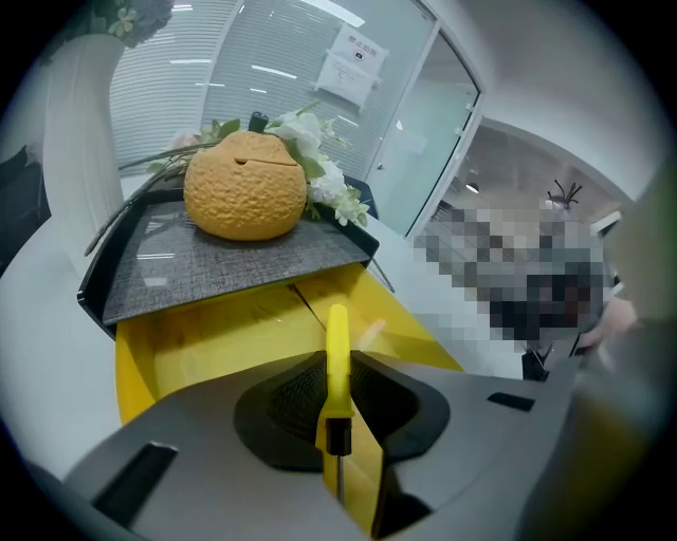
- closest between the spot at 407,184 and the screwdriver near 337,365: The screwdriver near 337,365.
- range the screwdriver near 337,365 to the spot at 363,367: 23 mm.
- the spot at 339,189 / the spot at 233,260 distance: 125 mm.
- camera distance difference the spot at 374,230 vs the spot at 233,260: 330 mm.
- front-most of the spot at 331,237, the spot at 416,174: The spot at 331,237.
